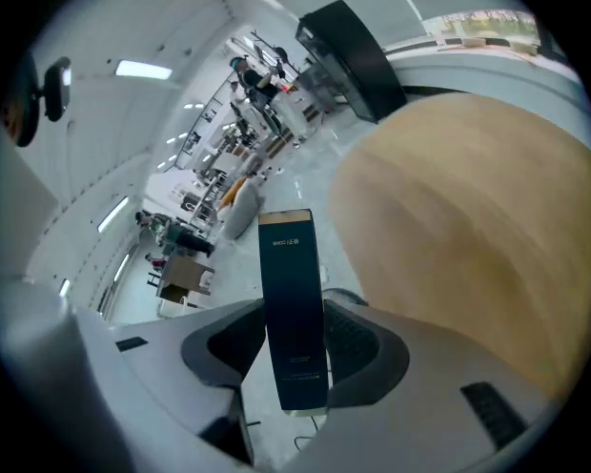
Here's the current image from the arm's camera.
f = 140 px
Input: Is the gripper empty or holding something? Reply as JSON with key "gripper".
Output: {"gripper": "holding something"}
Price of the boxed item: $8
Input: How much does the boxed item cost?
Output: It costs $8.
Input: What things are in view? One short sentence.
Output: A gripper holding a slim dark box, a large tan rounded surface, a tall black cabinet-like object, ceiling lights, people and cluttered work areas are in view.
Input: Estimate the distance that separates point 237,273 and the slim dark-blue carton at pixel 287,261.
Output: The distance is about 1.58 m.
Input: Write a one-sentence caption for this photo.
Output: A gripper holds a slim dark box in a bright, busy workspace.
Input: How much distance separates the camera from the slim dark-blue carton at pixel 287,261?
Output: About 0.10 m.
Input: Estimate depth: point 234,205.
Output: Around 1.61 m.
